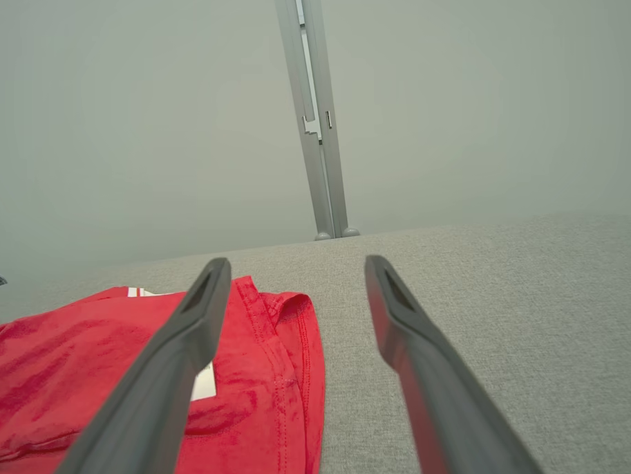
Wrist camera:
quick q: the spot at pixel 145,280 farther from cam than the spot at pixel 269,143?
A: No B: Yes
A
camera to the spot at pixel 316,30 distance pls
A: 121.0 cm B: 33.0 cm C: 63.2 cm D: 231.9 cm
C
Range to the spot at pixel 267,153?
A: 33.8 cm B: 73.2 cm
B
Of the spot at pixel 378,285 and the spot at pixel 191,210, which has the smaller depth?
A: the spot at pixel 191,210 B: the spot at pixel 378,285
B
